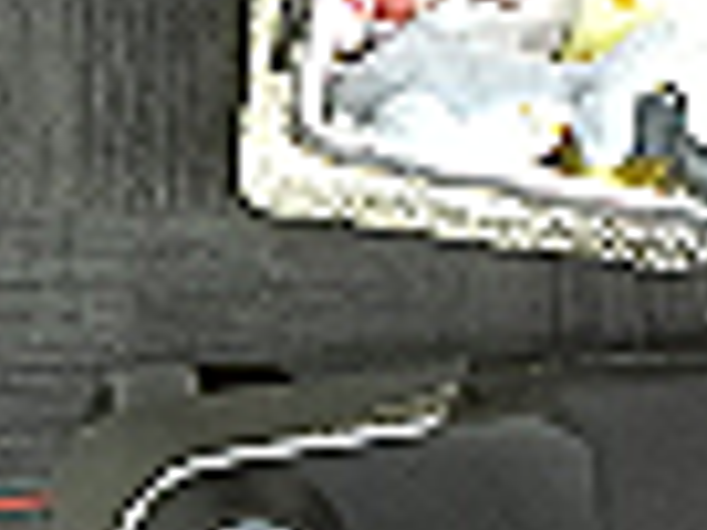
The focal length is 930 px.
Say which is more distant from the camera: the spot at (192, 98) or the spot at (473, 171). the spot at (192, 98)
Is it the case that the spot at (556, 462) lies farther from the camera than the rectangular cream woven basket @ (545, 25)? no
Please estimate how far the spot at (504, 400) lies from the rectangular cream woven basket @ (545, 25). Roughly is fine. 0.28 m
